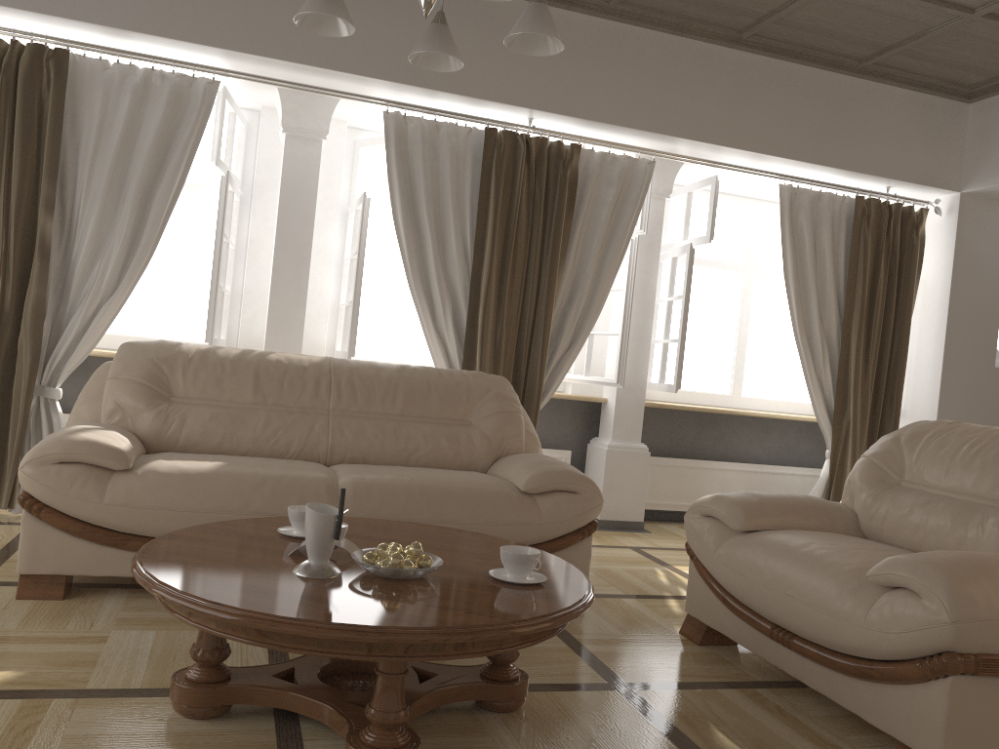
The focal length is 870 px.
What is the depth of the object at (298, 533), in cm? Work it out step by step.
Endpoints: (282, 534), (348, 524)
True size ≈ 17.6 cm
Size in the image = √((348 − 282)² + (534 − 524)²) = 67 px
Distance = focal length × true size ÷ size in the image = 870 × 17.6 ÷ 67 = 228.5 cm
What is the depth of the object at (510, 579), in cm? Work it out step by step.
Endpoints: (489, 573), (547, 579)
True size ≈ 14.9 cm
Size in the image = √((547 − 489)² + (579 − 573)²) = 58 px
Distance = focal length × true size ÷ size in the image = 870 × 14.9 ÷ 58 = 223.5 cm
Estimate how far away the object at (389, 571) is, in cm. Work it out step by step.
Endpoints: (351, 555), (441, 565)
True size ≈ 22.4 cm
Size in the image = √((441 − 351)² + (565 − 555)²) = 91 px
Distance = focal length × true size ÷ size in the image = 870 × 22.4 ÷ 91 = 214.2 cm
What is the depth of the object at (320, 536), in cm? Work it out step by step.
Endpoints: (329, 504), (314, 579)
True size ≈ 18.3 cm
Size in the image = √((329 − 314)² + (579 − 504)²) = 76 px
Distance = focal length × true size ÷ size in the image = 870 × 18.3 ÷ 76 = 209.5 cm
